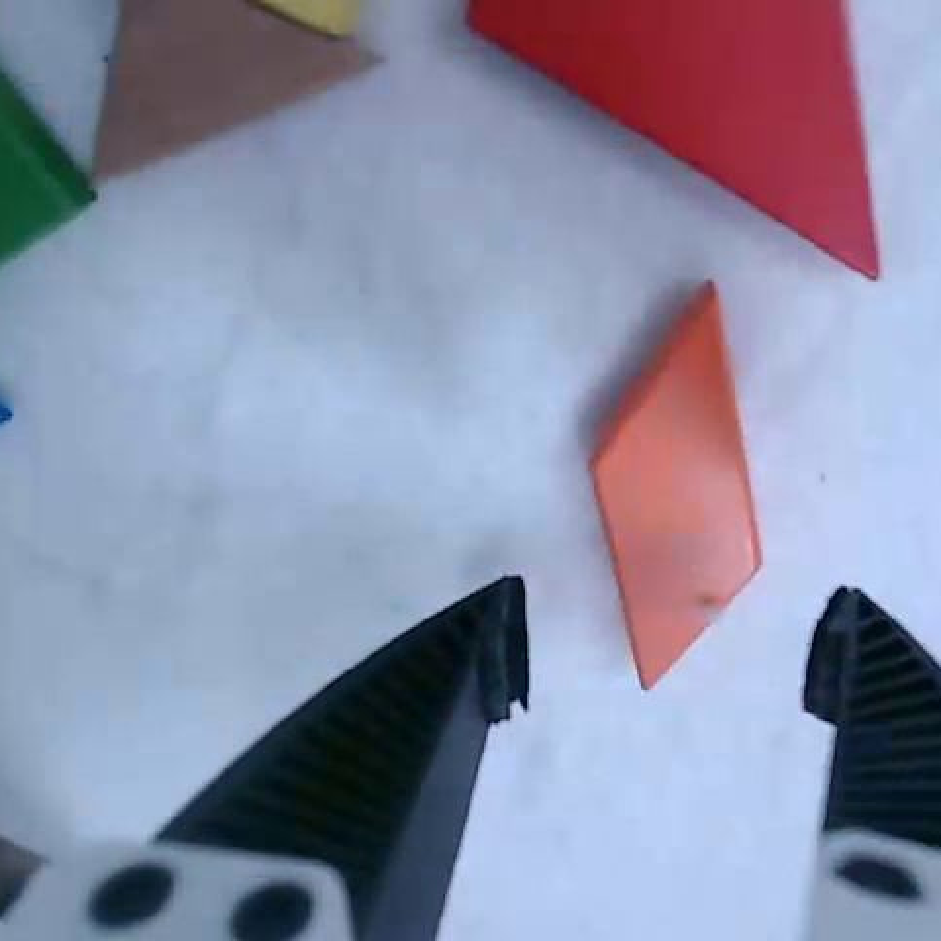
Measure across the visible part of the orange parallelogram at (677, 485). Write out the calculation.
Actual size: about 2.8 cm
Edge pixels: (596, 499), (748, 473)
Apparent size = sqrt((748 - 596)^2 + (499 - 473)^2) = 154 px
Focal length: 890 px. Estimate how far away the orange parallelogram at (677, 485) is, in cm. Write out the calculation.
Distance = focal length * actual size / apparent size = 890 * 2.8 / 154 = 16.2 cm
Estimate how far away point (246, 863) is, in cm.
7.5
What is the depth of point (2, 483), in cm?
16.4
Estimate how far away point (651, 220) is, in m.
0.141
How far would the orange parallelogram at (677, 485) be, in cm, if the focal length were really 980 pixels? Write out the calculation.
Distance = focal length * actual size / apparent size = 980 * 2.8 / 154 = 17.8 cm
